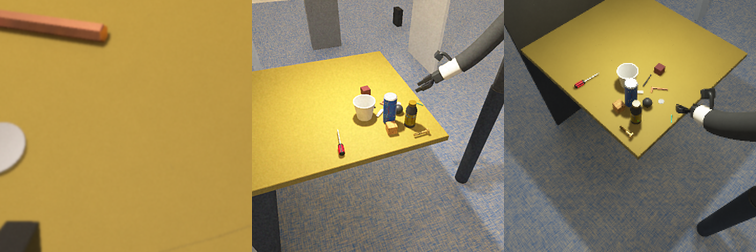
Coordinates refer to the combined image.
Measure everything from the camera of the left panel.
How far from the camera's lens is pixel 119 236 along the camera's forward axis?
0.217 metres

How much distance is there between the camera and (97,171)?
0.235m

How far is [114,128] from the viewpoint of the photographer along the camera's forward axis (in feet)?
0.803

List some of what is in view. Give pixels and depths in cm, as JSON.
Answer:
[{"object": "hex key", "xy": [16, 23], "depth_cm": 28.4}]

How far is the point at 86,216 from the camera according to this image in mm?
225

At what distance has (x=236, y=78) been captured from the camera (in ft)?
0.807

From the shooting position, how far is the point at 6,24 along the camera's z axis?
287 millimetres
